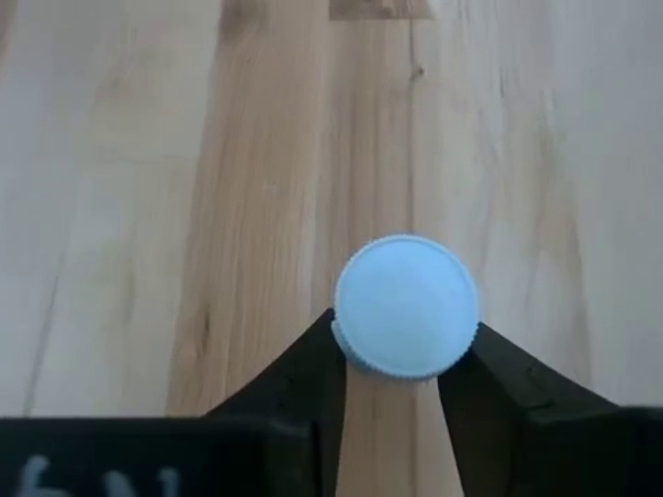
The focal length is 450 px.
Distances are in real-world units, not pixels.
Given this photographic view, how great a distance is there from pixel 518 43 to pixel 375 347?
14.5 centimetres

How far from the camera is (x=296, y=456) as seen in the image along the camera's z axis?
5.1cm

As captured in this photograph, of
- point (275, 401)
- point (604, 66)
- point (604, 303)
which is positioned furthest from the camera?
point (604, 66)

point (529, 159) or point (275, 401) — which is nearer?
point (275, 401)

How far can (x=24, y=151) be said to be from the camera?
0.170m

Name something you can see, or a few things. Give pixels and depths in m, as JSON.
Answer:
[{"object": "white cap", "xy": [406, 305], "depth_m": 0.077}]

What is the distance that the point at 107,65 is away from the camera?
0.584 ft

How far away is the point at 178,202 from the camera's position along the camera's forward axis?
0.522 feet

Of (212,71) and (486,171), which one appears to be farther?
(212,71)

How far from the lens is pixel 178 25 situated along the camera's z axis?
181 millimetres

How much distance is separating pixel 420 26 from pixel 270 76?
0.201 feet

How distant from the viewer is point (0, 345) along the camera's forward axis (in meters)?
0.150

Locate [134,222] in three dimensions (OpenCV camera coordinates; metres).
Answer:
(-0.069, -0.009, 0.158)

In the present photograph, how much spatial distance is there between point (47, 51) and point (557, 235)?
207mm

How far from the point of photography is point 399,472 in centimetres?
12.9

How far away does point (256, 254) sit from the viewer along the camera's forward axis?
15.1cm

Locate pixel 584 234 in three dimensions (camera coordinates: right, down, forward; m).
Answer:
(0.083, -0.005, 0.144)

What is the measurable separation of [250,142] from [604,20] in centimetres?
14.1
